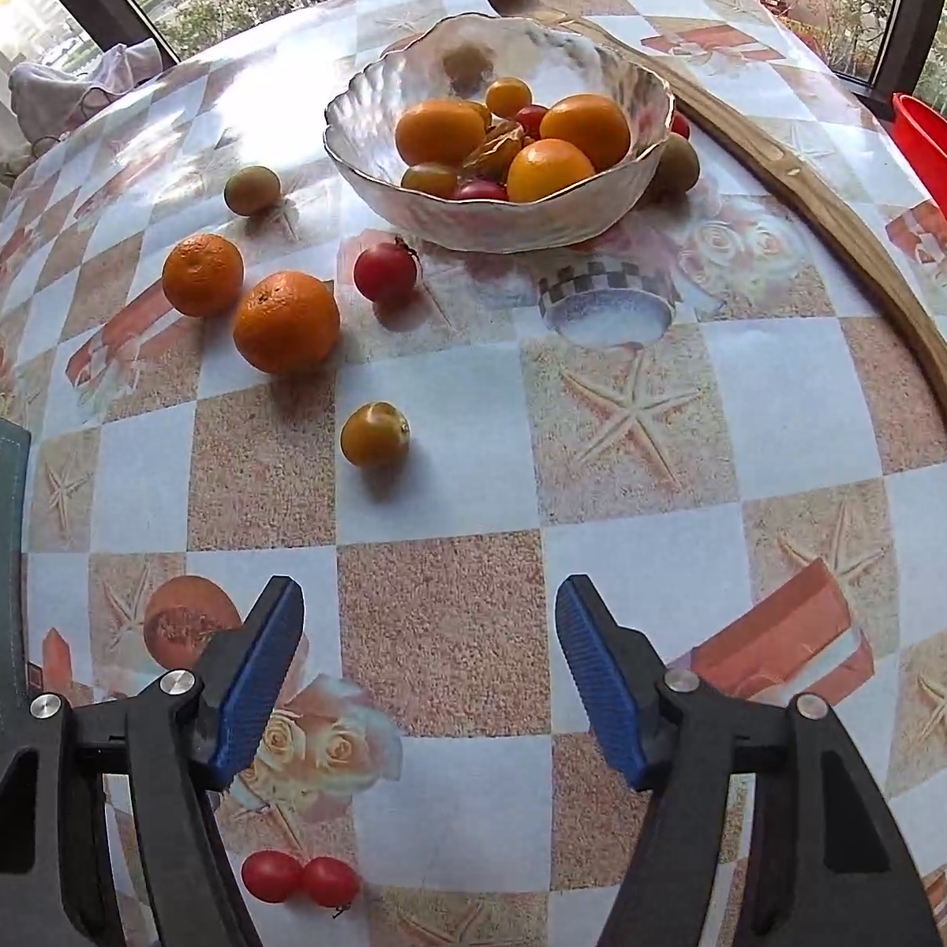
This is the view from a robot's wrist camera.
The brown round fruit seen at 376,431: how wide, in mm? Leave out the unit.

21

